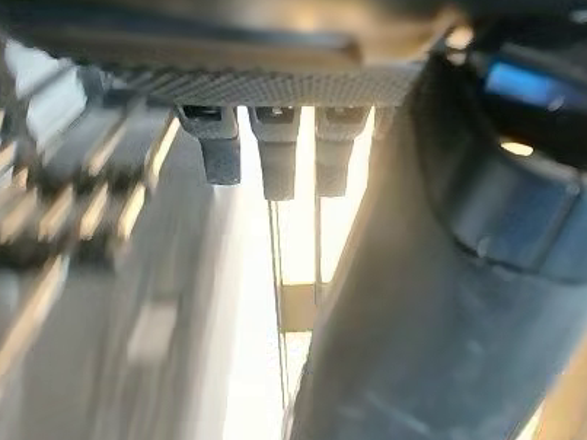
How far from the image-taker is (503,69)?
1.88 inches

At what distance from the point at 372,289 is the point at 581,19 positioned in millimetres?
39

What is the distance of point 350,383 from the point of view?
0.061 meters

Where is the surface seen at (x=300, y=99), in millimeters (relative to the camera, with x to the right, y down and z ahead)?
(1, -22, 83)

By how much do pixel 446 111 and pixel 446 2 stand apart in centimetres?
1.1

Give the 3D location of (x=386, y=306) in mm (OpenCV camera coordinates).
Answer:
(12, 11, 54)

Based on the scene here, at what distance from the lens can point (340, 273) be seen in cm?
6.4

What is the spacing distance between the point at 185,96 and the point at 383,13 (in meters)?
0.045

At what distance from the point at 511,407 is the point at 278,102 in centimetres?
6.4

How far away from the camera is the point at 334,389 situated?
63 mm

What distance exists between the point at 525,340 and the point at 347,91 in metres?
0.047

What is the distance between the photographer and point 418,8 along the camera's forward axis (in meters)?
0.048

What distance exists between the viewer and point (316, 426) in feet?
0.223

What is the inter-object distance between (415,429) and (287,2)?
0.055 metres

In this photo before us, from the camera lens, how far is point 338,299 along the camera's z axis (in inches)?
2.49

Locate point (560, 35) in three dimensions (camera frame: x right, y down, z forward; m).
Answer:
(0.029, -0.020, 0.047)

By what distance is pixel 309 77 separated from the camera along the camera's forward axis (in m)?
0.070

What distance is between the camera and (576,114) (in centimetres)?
4.7
